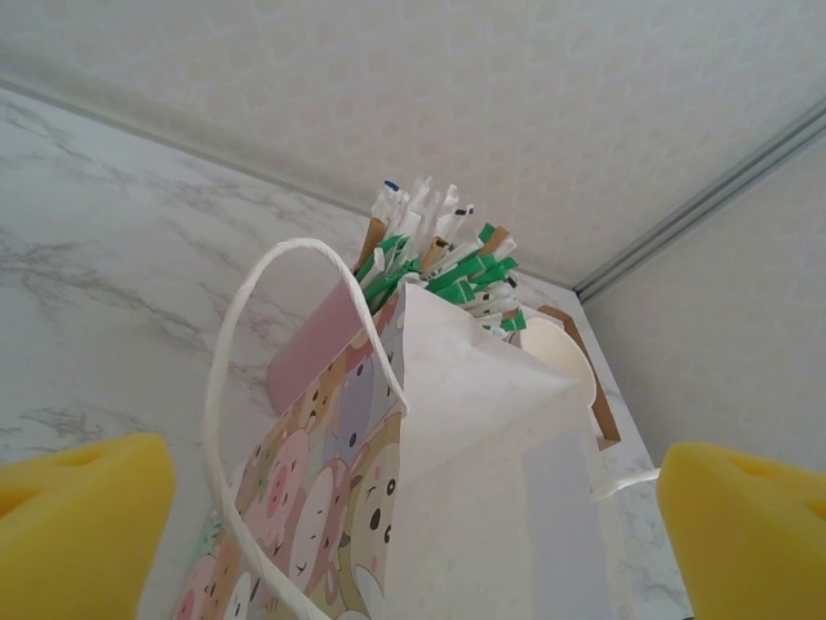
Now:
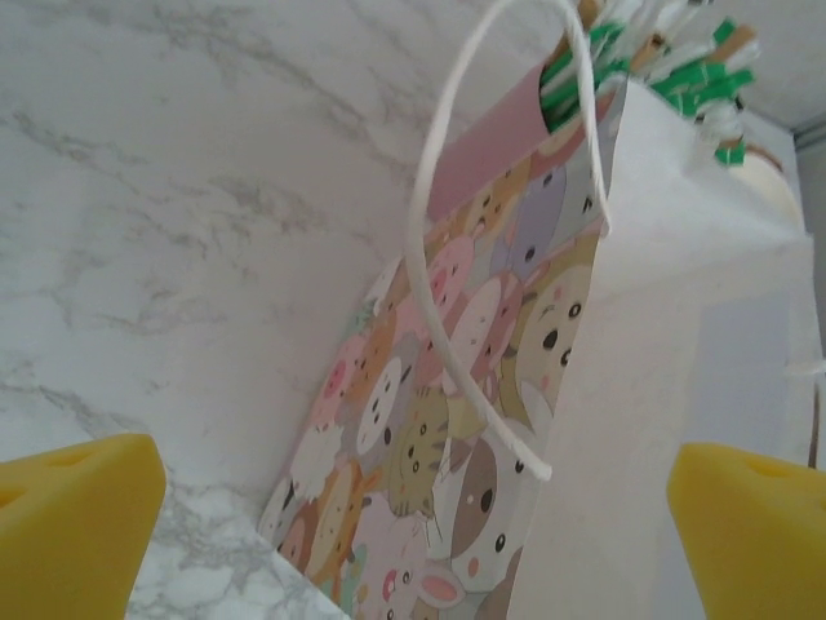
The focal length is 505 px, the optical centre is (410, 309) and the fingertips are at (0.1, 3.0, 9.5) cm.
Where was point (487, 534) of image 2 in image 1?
out of view
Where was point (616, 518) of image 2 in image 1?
out of view
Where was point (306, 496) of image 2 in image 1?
out of view
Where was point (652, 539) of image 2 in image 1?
out of view
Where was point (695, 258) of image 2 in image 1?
[505, 413]
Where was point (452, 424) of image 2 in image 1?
out of view
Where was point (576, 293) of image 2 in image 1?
[390, 470]
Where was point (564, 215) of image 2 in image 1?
[374, 400]
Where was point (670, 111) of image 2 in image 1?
[447, 301]
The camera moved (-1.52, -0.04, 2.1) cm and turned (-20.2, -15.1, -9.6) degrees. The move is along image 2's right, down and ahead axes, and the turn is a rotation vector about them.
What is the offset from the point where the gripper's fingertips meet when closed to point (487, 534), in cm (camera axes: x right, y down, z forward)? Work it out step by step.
In image 1: out of view, so can't triangulate
Depth by eye ~ 13.9 cm
Right of the camera = (x - centre x) * depth / focal length = (487 - 410) * 13.9 / 505 = 2.1 cm
Down from the camera = (y - centre y) * depth / focal length = (534 - 309) * 13.9 / 505 = 6.2 cm
From the fingertips = (right, down, depth) - fingertips = (2.1, 6.2, 13.9) - (0.1, 3.0, 9.5) = (2.0, 3.2, 4.4) cm
If I closed now, would that point be between the fingertips? no
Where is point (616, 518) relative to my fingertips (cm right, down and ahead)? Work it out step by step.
In image 1: out of view, so can't triangulate
Depth by eye ~ 23.2 cm
Right of the camera ~ 9.6 cm
Down from the camera ~ 9.7 cm
From the fingertips = (right, down, depth) - fingertips = (9.6, 9.7, 23.2) - (0.1, 3.0, 9.5) = (9.5, 6.7, 13.7) cm
If I closed now, would that point be between the fingertips? no
